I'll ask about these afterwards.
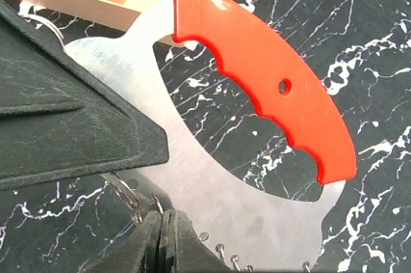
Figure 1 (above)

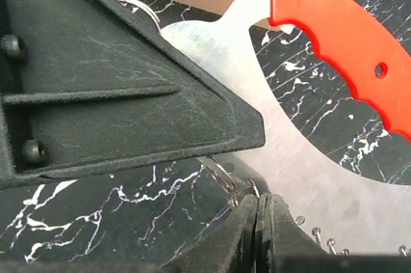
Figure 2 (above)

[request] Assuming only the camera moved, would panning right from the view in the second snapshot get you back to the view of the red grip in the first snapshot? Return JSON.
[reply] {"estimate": "yes"}
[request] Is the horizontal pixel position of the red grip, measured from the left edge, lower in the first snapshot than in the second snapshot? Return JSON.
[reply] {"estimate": "yes"}
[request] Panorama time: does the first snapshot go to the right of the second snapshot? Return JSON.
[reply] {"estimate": "yes"}
